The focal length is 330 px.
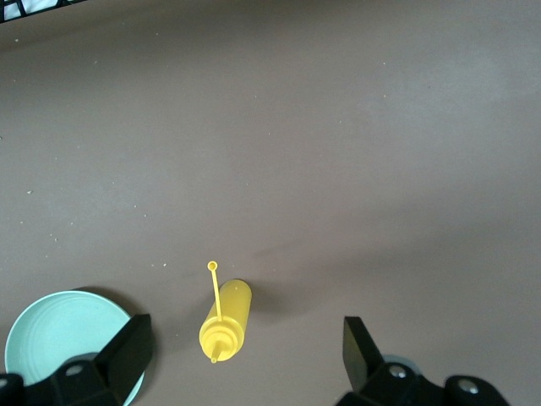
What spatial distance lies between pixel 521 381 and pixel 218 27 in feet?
2.239

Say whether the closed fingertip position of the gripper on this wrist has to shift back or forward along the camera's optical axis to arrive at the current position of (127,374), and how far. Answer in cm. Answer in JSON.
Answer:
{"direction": "back", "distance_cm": 4.0}

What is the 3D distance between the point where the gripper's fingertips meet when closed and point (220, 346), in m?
0.191

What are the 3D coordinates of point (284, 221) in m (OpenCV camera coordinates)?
(0.017, 0.024, 0.473)

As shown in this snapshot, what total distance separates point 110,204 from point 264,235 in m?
0.228

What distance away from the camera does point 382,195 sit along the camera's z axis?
0.471 meters

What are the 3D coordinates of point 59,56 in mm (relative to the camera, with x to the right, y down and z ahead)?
(-305, -212, 463)

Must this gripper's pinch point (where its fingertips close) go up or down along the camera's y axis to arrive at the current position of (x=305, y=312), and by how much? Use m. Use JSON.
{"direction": "down", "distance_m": 0.099}

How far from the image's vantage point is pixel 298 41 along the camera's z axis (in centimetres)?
46.1

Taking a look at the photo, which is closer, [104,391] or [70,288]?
[104,391]

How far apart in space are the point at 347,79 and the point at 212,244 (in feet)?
1.003

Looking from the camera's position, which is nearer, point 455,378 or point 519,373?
point 455,378

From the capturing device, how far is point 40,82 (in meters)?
0.465

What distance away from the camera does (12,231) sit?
47.7 centimetres

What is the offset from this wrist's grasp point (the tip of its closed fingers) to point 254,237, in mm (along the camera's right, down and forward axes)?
(-15, -12, 311)

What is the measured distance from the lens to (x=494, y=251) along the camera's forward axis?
47.5 centimetres

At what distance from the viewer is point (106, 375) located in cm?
11.1

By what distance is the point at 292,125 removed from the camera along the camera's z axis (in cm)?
46.7

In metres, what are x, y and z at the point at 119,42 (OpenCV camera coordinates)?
(-0.218, -0.230, 0.462)

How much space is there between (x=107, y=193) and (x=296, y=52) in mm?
338

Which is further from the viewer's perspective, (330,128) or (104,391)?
(330,128)

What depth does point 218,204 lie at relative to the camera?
473 mm

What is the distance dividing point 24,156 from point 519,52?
28.58 inches

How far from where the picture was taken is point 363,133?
467 mm

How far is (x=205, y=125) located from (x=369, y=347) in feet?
1.334
